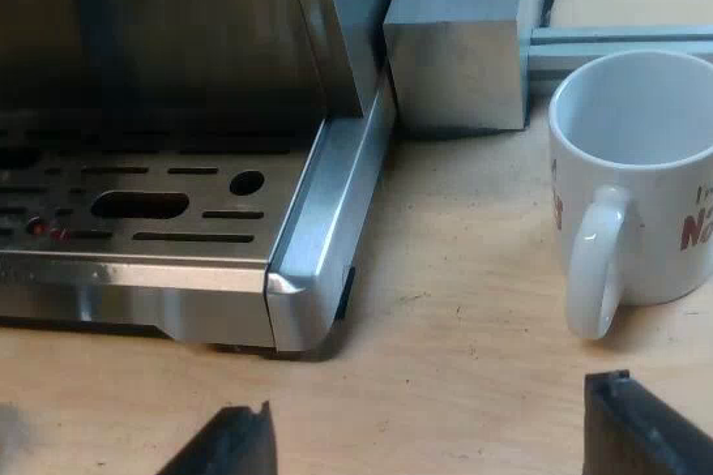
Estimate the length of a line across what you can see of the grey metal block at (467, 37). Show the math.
Physical size ~ 8.4 cm
Edge pixels: (385, 37), (529, 37)
Size in pixels = 529 - 385 = 144 px
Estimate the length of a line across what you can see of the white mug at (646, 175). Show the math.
Physical size ~ 11.9 cm
Edge pixels: (644, 51), (650, 302)
Size in pixels = sqrt((650 - 644)**2 + (302 - 51)**2) = 251 px
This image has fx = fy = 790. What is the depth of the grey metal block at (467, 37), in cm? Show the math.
Distance from the camera = focal length * physical size / size in pixels = 790 * 8.4 / 144 = 46.1 cm
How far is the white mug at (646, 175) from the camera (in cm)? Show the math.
Distance from the camera = focal length * physical size / size in pixels = 790 * 11.9 / 251 = 37.5 cm
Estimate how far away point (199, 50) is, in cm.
43.6
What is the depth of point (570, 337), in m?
0.39
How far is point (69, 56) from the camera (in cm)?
45.7
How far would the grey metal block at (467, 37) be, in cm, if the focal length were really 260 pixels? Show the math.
Distance from the camera = focal length * physical size / size in pixels = 260 * 8.4 / 144 = 15.2 cm
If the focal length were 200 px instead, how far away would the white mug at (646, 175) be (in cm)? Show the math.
Distance from the camera = focal length * physical size / size in pixels = 200 * 11.9 / 251 = 9.5 cm
